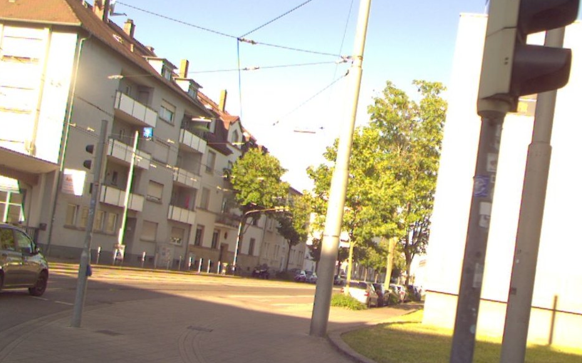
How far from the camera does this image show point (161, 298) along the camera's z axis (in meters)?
19.4

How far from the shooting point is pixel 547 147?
6.87 meters

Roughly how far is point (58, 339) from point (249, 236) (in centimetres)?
5569

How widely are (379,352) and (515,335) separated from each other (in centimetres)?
554

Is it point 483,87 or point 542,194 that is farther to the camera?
point 542,194

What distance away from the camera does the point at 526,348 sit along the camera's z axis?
6647 mm

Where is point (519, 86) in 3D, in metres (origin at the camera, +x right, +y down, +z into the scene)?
(0.95, -0.38, 2.55)

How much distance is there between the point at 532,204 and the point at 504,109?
184 inches

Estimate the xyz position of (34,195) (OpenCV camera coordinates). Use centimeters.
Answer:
(-1406, 85, 3546)

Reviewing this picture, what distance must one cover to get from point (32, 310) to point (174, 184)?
38.8 m

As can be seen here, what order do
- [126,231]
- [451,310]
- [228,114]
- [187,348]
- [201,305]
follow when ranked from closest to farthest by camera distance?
1. [187,348]
2. [201,305]
3. [451,310]
4. [126,231]
5. [228,114]

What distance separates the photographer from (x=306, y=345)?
12633 mm

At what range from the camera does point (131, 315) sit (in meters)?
13.7

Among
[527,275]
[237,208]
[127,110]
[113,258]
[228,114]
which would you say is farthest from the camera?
[228,114]

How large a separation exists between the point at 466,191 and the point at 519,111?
21.3 meters

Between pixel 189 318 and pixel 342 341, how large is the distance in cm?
414

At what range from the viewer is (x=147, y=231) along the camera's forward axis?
150ft

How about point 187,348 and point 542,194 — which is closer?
point 542,194

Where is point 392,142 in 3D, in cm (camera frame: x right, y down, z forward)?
(738, -268, 4480)

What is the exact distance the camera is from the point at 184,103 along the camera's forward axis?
161ft

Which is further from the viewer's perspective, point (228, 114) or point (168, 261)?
point (228, 114)

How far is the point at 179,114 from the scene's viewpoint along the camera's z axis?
48.5 meters

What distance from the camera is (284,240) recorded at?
77.8 meters
